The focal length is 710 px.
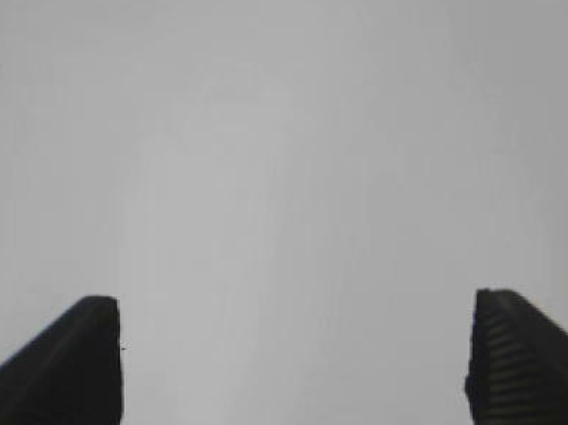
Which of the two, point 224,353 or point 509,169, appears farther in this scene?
point 509,169

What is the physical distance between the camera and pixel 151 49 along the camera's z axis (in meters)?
0.49

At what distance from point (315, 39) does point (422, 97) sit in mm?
89

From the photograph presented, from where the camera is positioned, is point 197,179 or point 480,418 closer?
point 480,418

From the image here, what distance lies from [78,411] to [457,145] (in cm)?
39.5

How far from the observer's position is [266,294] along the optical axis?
0.39 m

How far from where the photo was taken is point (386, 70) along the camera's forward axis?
1.628 ft

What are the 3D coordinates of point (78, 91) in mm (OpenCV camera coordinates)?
(-132, -78, 460)

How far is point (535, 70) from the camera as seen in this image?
510 millimetres

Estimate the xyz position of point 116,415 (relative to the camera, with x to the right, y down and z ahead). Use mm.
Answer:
(-27, 33, 118)

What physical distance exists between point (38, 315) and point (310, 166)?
0.584 feet

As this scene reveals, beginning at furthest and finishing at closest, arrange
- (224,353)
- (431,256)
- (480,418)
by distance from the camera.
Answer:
(431,256)
(224,353)
(480,418)

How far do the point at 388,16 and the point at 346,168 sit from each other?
153 mm

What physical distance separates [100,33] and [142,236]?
16.9 cm

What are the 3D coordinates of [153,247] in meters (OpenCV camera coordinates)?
(-0.072, 0.020, 0.399)

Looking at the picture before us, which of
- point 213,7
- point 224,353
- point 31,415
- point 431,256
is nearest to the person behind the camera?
point 31,415

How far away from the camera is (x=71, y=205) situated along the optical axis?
411 millimetres

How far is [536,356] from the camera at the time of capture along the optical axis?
0.307 feet

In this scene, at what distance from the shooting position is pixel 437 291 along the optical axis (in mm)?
398

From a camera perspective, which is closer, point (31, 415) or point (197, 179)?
point (31, 415)

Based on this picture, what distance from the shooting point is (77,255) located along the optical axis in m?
0.39

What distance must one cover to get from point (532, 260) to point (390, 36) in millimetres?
199

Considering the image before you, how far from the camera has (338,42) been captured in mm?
508
